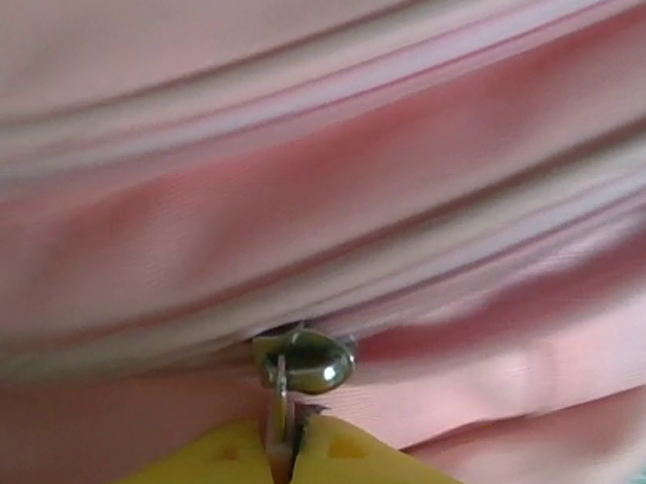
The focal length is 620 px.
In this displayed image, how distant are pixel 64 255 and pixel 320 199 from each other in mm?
51

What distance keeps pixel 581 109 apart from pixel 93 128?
0.102 meters

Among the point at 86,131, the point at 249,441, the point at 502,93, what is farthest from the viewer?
the point at 502,93

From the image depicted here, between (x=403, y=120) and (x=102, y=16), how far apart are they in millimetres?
64

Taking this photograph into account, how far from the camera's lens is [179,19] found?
0.119 m

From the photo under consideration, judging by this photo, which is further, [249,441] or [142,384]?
[142,384]

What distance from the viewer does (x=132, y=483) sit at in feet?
0.235

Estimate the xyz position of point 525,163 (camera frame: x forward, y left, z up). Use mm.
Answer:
(132, -42, 16)

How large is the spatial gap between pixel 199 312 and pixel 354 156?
4.4 cm

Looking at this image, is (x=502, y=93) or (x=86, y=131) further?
(x=502, y=93)

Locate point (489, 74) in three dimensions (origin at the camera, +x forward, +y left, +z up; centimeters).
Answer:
(13.7, -3.6, 3.6)

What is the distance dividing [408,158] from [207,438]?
0.071 meters

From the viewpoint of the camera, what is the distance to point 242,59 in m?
0.120

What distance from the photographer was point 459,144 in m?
0.131

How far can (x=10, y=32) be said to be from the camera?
0.114 meters

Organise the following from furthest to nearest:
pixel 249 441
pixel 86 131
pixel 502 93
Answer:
pixel 502 93 → pixel 86 131 → pixel 249 441

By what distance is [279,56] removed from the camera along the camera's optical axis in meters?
0.121

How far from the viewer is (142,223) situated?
4.67 inches

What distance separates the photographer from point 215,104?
0.384ft

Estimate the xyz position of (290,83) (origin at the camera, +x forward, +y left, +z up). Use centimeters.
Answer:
(12.1, 0.7, 3.1)

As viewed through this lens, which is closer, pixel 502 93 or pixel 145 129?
pixel 145 129

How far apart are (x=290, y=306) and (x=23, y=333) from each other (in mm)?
52

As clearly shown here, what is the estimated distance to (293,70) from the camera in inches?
4.75
